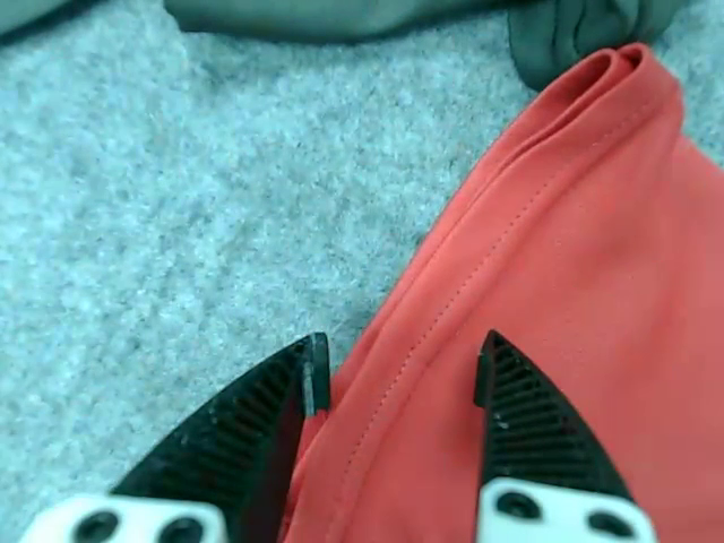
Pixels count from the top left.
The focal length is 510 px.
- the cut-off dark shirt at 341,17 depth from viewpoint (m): 0.135
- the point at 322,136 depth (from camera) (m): 0.145
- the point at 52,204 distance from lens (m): 0.144
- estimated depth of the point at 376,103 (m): 0.145
